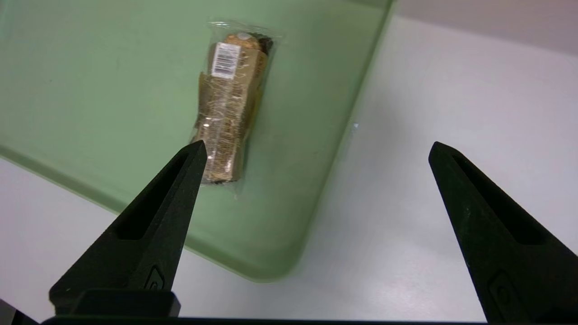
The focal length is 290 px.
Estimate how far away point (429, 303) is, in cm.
20.8
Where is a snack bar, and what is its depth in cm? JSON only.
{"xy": [230, 108], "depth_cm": 21.1}
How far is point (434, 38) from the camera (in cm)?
21.3
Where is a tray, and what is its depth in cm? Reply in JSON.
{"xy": [90, 90], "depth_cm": 27.6}
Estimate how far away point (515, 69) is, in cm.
20.1
